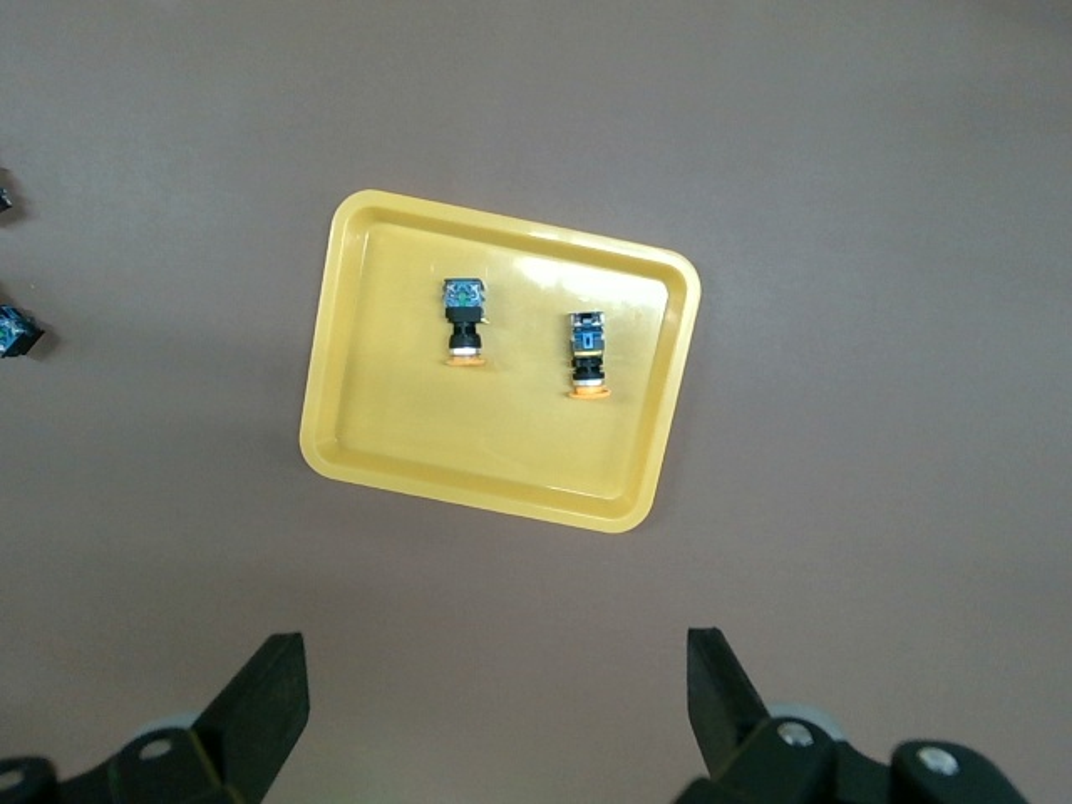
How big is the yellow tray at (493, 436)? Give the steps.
Real span ~ 33.3 cm
Edges: (316, 327), (676, 399)
Apparent span = sqrt((676 - 316)**2 + (399 - 327)**2) = 367 px
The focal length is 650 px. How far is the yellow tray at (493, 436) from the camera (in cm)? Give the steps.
Distance from the camera = focal length * real span / apparent span = 650 * 33.3 / 367 = 59.0 cm
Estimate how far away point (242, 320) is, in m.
0.61
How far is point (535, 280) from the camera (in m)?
0.60
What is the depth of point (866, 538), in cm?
63.2
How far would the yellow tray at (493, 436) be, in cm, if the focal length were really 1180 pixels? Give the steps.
Distance from the camera = focal length * real span / apparent span = 1180 * 33.3 / 367 = 107.1 cm
